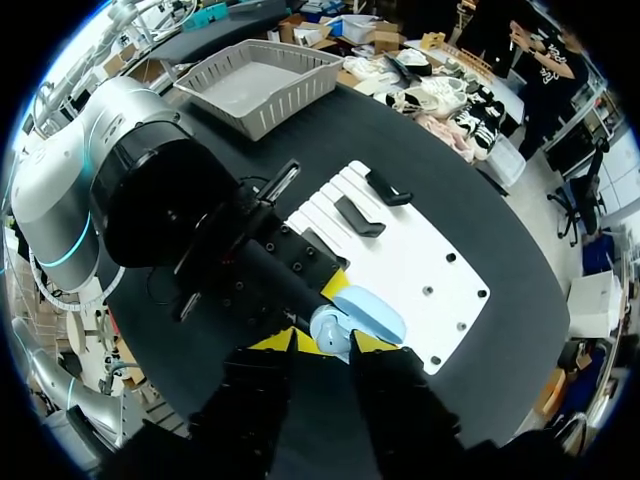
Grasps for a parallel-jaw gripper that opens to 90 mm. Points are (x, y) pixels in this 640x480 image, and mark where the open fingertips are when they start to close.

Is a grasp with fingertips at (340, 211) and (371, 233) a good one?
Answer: No

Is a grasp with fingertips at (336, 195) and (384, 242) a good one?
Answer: Yes

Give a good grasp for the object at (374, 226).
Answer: [[344, 233], [366, 212]]

